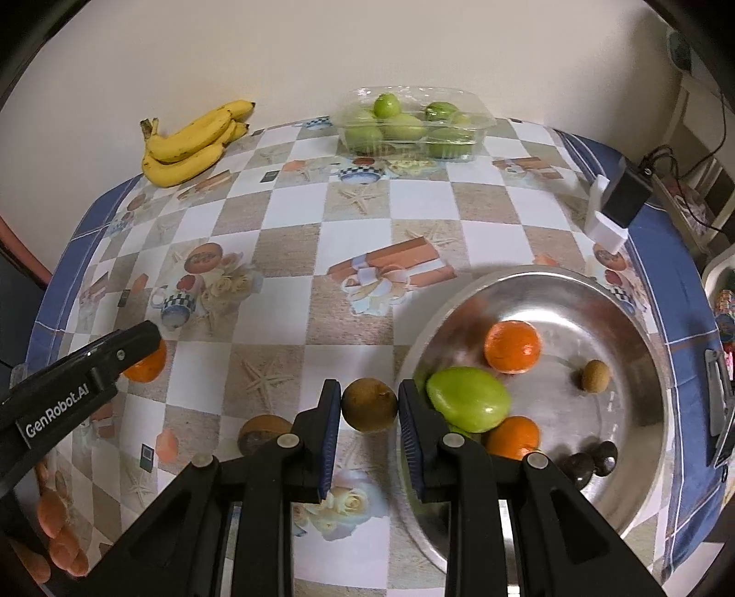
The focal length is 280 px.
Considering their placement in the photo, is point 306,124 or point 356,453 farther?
point 306,124

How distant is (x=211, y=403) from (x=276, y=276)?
123 millimetres

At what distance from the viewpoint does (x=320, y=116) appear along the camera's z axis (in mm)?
374

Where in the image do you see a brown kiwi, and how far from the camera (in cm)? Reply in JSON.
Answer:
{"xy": [370, 404], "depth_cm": 11.5}

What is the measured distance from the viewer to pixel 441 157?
28.4cm

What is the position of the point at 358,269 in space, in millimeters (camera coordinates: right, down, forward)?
(-6, -38, 232)

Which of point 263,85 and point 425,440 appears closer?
point 425,440

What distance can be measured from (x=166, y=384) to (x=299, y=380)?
0.445 feet

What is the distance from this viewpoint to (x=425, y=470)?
0.069m

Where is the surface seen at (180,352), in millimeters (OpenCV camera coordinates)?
(-171, 34, 217)

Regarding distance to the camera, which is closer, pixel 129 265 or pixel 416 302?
pixel 416 302

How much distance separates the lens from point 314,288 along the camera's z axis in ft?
0.750

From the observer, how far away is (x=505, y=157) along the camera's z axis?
289 millimetres

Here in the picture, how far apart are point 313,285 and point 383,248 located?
0.223 feet

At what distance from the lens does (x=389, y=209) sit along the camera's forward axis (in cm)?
25.8

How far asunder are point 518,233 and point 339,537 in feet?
0.966

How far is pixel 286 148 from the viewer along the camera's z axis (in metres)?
0.337

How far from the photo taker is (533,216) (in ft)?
0.797

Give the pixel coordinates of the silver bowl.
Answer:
(642,390)

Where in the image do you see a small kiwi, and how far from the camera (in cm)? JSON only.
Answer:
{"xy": [595, 376], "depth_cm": 15.3}
